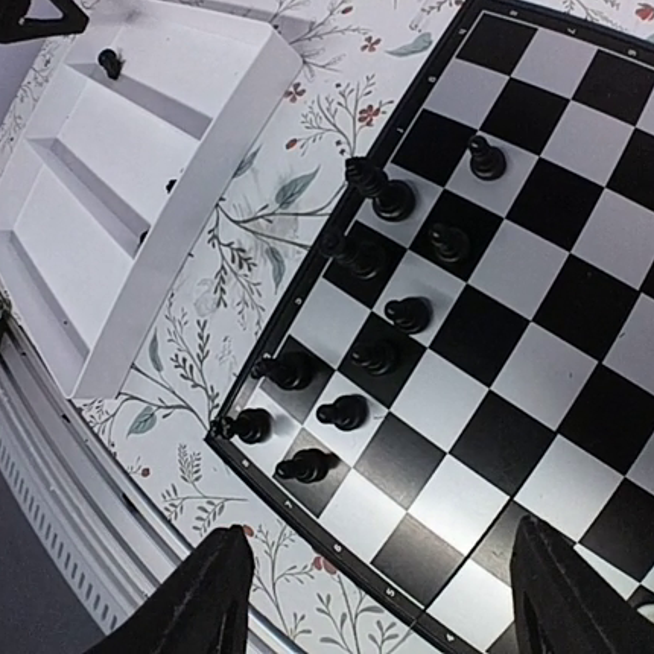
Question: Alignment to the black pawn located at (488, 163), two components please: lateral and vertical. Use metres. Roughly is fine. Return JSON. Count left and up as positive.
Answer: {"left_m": -0.05, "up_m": 0.04}

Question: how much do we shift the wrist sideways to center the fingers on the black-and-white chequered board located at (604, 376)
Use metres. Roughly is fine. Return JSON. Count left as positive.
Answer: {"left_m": -0.09}

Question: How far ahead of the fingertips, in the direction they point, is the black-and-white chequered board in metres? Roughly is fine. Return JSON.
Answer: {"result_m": 0.09}

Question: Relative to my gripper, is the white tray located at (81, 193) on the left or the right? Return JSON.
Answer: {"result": "left"}

